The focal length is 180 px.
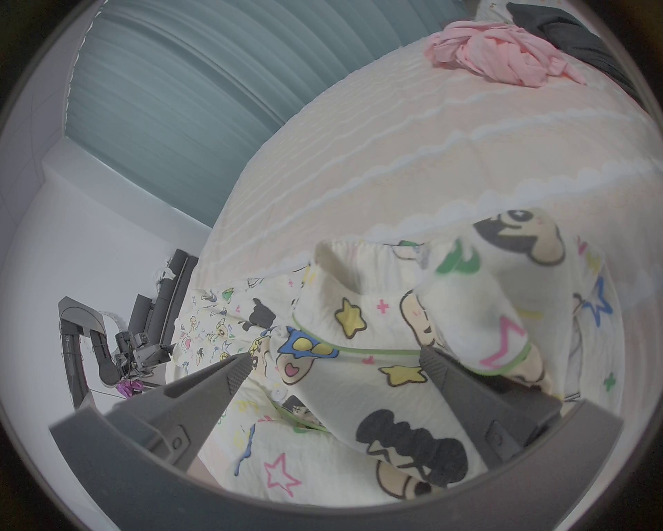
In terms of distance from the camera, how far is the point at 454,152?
0.11 m

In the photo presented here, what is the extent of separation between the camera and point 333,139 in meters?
0.28

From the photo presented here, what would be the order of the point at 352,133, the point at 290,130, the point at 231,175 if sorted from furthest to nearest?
the point at 231,175
the point at 290,130
the point at 352,133

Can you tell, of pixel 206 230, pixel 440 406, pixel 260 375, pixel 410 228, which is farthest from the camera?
pixel 206 230

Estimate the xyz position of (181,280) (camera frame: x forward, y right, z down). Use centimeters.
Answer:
(162.8, -166.4, 15.9)

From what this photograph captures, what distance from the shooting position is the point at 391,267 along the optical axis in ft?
0.37

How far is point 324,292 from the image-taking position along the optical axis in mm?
110

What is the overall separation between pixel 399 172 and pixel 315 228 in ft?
0.33

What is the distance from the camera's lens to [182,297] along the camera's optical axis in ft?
5.19

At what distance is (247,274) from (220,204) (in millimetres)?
1963

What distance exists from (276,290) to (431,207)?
152 millimetres

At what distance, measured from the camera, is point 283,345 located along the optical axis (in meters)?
0.12

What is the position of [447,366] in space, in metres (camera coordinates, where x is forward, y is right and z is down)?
(0.061, 0.049, 0.043)

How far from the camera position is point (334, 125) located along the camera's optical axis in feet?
1.05

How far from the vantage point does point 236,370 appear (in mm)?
72

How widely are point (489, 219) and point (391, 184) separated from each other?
8.6cm

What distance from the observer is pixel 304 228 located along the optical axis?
0.677ft

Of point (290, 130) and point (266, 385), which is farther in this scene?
point (290, 130)

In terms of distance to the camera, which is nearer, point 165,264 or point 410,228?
point 410,228

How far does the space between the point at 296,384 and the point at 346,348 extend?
3.7 cm

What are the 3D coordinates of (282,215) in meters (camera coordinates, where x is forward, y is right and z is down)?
(0.265, -0.074, -0.078)

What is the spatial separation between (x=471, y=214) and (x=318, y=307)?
0.369 feet
